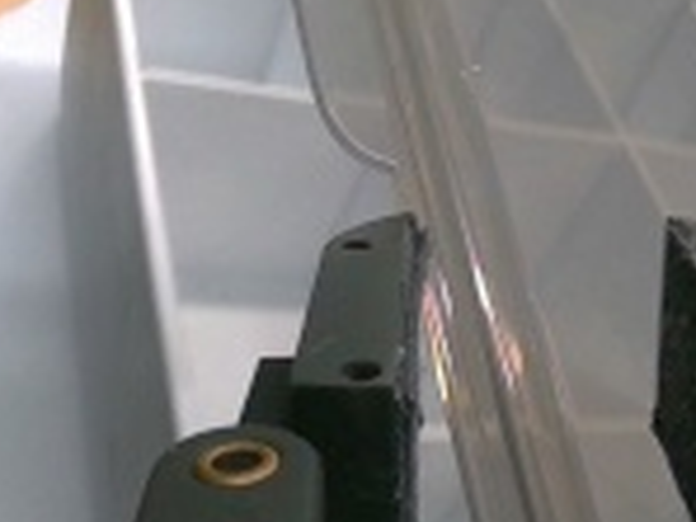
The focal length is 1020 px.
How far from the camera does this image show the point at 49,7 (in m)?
0.29

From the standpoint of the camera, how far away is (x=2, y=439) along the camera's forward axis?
0.20m

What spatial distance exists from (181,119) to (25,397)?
64 millimetres

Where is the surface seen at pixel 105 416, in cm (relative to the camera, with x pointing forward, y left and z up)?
(19.2, 4.4, -2.9)

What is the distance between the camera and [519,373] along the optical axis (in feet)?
0.33

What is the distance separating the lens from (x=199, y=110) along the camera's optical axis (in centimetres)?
21.0

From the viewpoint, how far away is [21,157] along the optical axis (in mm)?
251

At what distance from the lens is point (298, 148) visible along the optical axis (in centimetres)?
22.1

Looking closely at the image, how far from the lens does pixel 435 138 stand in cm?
12.7

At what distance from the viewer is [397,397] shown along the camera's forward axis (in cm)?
8.1

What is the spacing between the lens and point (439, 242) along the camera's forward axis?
11.9cm

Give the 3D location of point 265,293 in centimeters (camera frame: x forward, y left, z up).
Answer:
(24.8, 1.9, -0.8)

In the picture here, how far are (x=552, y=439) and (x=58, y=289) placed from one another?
0.16 m

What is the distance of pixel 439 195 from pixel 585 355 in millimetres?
75

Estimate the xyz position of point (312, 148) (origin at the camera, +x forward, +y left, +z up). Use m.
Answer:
(0.222, 0.007, 0.024)
